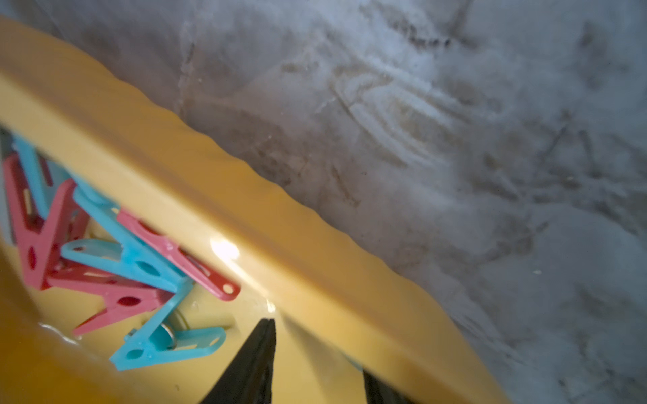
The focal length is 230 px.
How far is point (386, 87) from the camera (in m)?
0.08
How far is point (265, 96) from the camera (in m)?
0.09
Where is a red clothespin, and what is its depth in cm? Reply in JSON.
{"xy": [216, 283], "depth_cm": 9.3}
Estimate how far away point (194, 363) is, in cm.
12.0
